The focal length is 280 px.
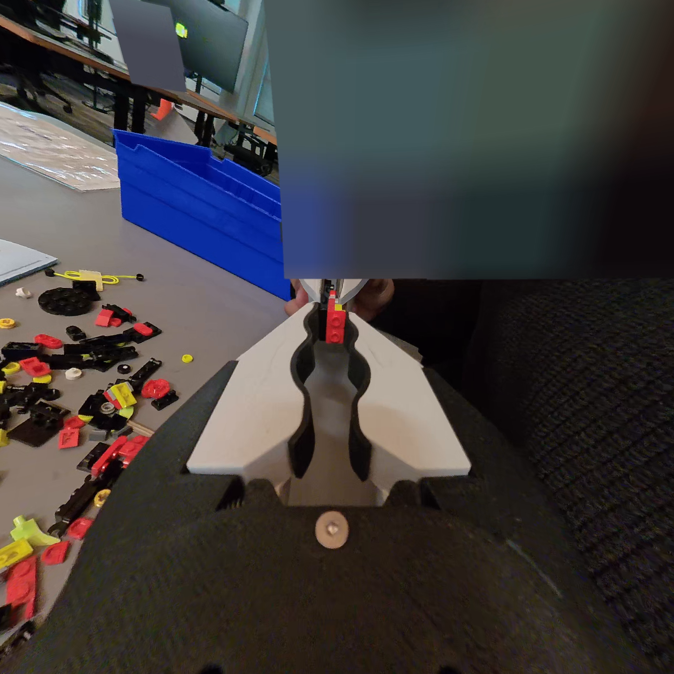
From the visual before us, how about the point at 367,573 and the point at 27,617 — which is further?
the point at 27,617

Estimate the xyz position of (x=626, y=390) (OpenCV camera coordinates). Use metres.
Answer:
(0.133, 0.024, 0.129)

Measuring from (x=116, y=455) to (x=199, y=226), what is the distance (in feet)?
0.992

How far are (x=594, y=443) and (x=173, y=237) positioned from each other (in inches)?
18.36

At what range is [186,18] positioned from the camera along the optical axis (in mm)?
4216

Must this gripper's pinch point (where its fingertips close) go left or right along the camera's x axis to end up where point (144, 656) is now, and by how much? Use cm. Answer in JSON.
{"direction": "left", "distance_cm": 2.6}

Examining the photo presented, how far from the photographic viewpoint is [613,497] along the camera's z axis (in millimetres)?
113

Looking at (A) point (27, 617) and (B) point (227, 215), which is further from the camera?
(B) point (227, 215)

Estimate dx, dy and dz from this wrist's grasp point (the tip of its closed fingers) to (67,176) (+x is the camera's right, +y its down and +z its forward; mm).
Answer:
(-386, -216, 252)

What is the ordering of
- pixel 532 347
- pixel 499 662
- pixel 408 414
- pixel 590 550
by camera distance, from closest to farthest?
1. pixel 499 662
2. pixel 408 414
3. pixel 590 550
4. pixel 532 347

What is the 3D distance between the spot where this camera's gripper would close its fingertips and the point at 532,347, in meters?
0.136

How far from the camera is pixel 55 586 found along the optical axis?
0.121 metres

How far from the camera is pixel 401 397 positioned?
0.270 ft

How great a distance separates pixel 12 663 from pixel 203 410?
0.127 metres

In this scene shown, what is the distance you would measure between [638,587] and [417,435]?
10.6 centimetres

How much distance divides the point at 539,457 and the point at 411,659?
148 millimetres

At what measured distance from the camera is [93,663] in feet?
0.121

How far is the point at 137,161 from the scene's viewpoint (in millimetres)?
339

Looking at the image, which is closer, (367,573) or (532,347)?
(367,573)

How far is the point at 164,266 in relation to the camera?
0.343 metres

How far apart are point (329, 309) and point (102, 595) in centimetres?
10.8

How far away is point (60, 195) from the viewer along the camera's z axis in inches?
14.26

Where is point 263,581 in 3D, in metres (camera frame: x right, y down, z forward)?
(-0.011, 0.038, 0.044)

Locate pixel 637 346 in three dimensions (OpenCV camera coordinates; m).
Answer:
(0.149, 0.005, 0.140)

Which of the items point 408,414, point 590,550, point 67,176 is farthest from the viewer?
point 67,176

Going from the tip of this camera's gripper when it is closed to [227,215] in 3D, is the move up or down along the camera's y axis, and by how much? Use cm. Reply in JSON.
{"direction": "up", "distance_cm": 13.8}

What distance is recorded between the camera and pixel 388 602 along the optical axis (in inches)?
1.66
